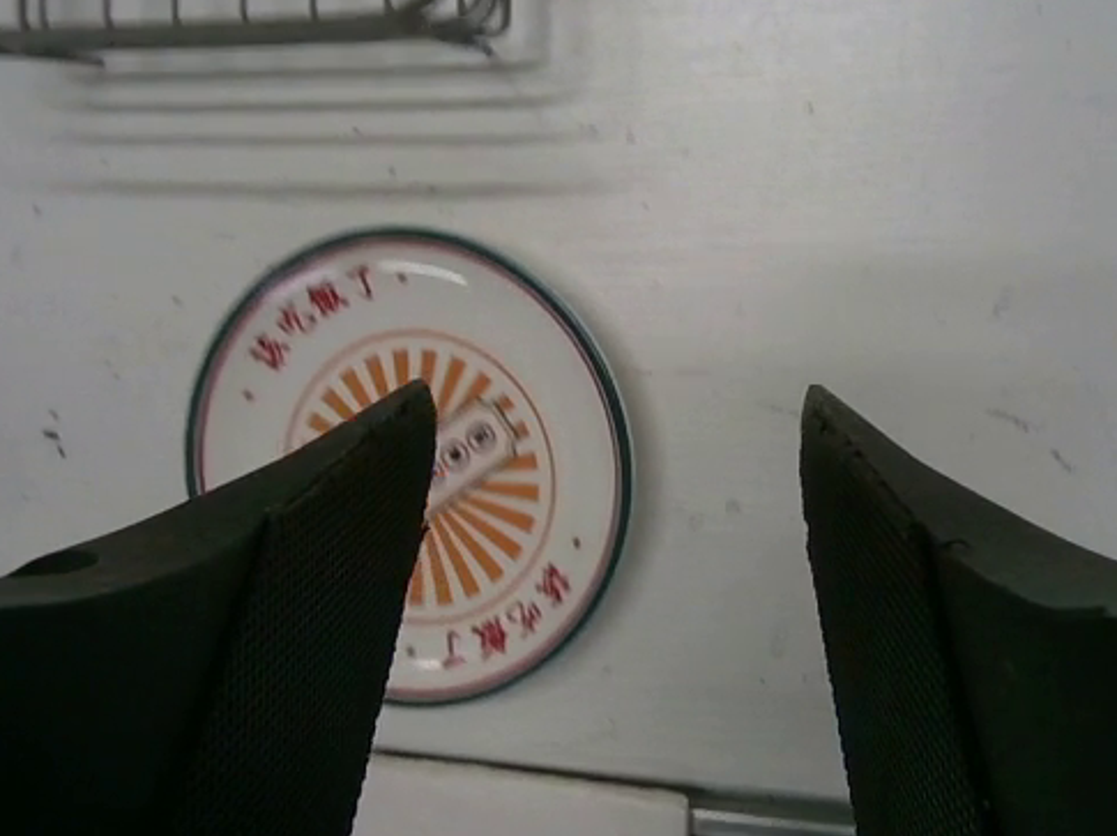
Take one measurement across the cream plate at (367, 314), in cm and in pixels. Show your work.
Real size ≈ 17.8 cm
Edges: (262, 278), (587, 615)
Size in pixels = √((587 - 262)² + (615 - 278)²) = 468 px
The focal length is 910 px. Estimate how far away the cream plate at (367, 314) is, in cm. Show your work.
Depth = focal length · real size / size in pixels = 910 · 17.8 / 468 = 34.6 cm
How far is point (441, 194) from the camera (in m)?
0.350
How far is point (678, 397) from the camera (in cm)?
33.3
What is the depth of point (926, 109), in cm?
31.3
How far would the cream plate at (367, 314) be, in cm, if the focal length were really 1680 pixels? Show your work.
Depth = focal length · real size / size in pixels = 1680 · 17.8 / 468 = 63.9 cm
